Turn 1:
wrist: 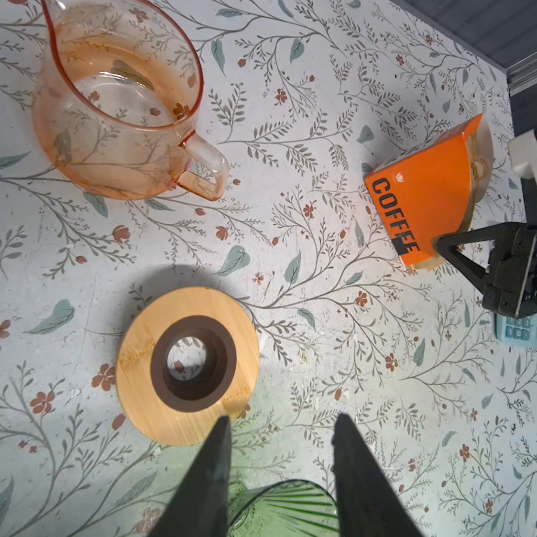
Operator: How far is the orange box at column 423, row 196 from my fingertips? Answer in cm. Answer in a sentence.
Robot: The orange box at column 423, row 196 is located 29.6 cm from the end effector's fingertips.
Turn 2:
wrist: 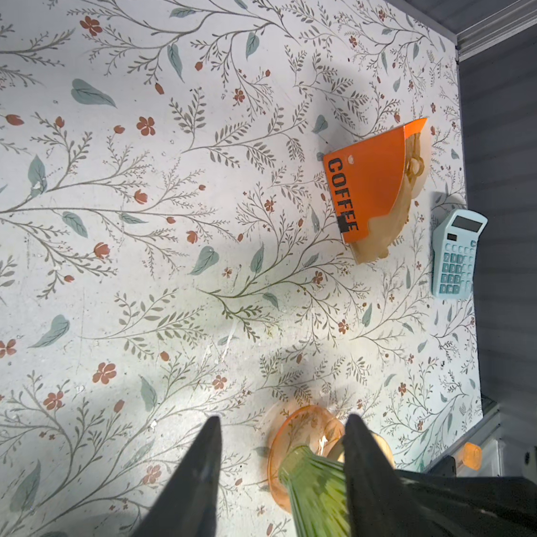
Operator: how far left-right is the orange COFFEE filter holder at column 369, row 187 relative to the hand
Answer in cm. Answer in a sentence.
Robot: Measured sideways from the fingers, the position of the orange COFFEE filter holder at column 369, row 187 is 10.6 cm right.
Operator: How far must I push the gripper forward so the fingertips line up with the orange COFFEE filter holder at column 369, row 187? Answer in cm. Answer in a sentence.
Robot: The remaining forward travel before the fingers are even with the orange COFFEE filter holder at column 369, row 187 is 30.1 cm.
